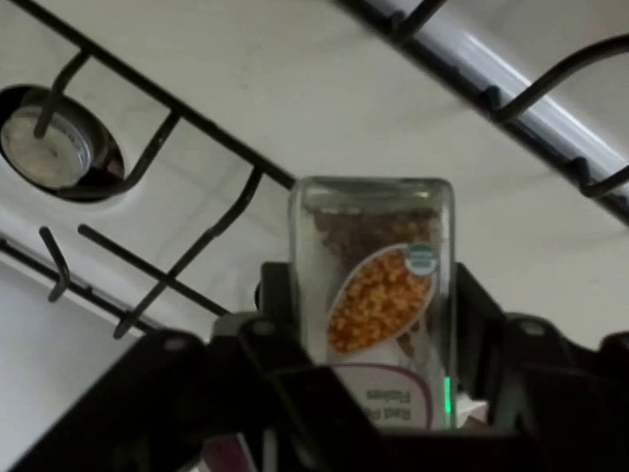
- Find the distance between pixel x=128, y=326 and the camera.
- 46.2cm, roughly.
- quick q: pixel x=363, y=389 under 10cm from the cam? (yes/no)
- no
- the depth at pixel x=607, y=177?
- 30.3cm, roughly.
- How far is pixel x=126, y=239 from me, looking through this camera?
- The camera is 41.4cm from pixel x=126, y=239.
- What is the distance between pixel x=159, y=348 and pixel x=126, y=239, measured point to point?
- Just about 32.0cm.
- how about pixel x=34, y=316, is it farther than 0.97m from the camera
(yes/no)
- no
